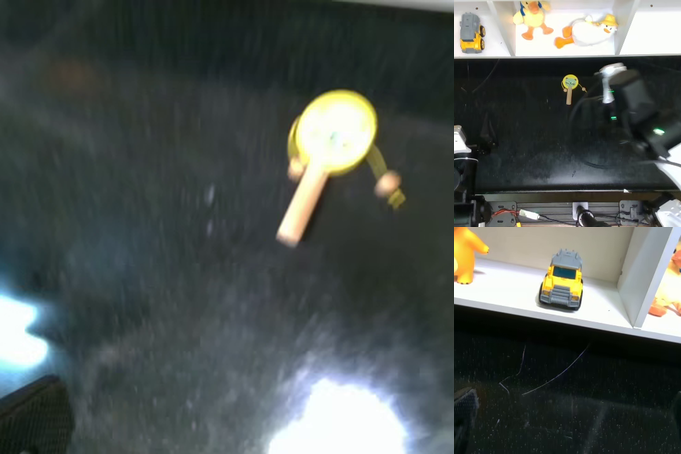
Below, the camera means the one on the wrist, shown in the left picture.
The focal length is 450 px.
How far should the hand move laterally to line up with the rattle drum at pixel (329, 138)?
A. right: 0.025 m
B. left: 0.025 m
A

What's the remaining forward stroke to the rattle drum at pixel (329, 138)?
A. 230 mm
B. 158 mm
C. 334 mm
A

